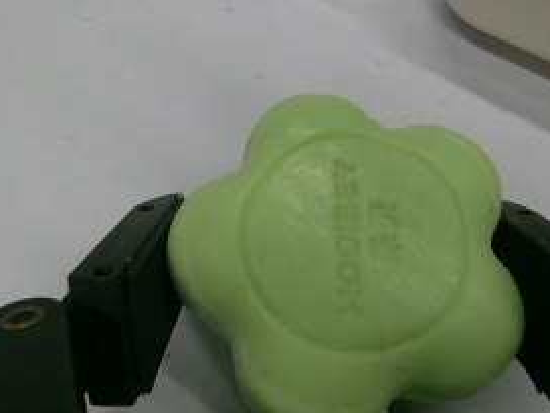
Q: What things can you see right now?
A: I can see a light green flower-shaped object, dark gripper fingers, a pale surface and the edge of a cream-coloured object.
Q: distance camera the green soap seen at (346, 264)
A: Approximately 6.5 centimetres.
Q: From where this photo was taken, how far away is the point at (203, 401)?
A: Approximately 10.0 centimetres.
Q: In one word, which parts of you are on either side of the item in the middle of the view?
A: Fingers
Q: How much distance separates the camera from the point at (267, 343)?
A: Approximately 6.5 centimetres.
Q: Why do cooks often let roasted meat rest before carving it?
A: Resting helps the meat keep more of its juices when it is cut.
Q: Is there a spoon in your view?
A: No, there is no spoon in view.
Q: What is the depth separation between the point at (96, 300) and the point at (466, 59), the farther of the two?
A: Approximately 6.7 centimetres.
